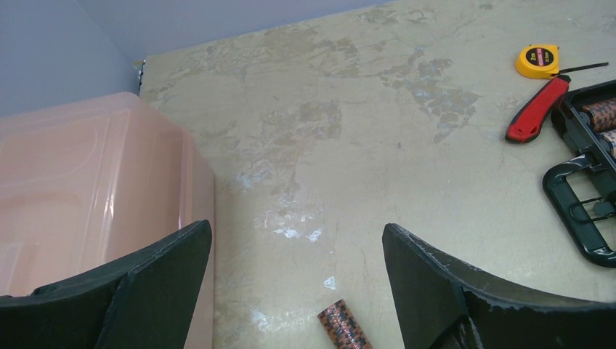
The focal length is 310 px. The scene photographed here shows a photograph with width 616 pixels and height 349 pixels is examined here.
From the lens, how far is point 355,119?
20.88 inches

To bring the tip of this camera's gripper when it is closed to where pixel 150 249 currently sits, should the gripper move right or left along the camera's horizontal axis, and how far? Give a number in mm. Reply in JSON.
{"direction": "left", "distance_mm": 47}

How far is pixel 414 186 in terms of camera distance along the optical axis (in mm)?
466

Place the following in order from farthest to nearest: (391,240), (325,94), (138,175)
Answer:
(325,94) > (138,175) > (391,240)

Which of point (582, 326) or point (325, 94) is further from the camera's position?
point (325, 94)

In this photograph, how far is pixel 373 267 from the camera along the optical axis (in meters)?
0.428

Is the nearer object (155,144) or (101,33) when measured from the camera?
(155,144)

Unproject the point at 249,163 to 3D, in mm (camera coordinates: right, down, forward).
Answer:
(-105, -21, 529)

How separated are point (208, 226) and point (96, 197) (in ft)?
0.692

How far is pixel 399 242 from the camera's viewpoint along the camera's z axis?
120mm

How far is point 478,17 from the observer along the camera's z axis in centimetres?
58.0

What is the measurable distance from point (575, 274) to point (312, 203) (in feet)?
1.148

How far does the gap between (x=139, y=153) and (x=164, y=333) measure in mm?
280

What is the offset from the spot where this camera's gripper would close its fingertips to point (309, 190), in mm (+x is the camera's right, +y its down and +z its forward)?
(4, -2, 342)

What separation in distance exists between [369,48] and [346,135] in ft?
0.640

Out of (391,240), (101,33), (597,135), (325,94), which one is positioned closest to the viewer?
(391,240)

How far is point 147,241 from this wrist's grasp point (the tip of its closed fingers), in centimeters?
23.3

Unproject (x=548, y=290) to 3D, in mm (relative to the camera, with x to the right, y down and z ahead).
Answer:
(293, 141, 383)

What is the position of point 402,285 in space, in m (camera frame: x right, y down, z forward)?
(0.034, 0.041, 0.116)

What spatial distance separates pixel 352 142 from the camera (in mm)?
513

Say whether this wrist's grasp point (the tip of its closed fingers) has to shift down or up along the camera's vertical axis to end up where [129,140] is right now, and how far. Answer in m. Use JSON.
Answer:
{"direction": "up", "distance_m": 0.061}

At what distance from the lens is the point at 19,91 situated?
1.401 feet

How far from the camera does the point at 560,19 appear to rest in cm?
54.8

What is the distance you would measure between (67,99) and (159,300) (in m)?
0.562

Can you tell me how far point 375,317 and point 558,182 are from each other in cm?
30.3

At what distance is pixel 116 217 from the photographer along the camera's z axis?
0.286 m
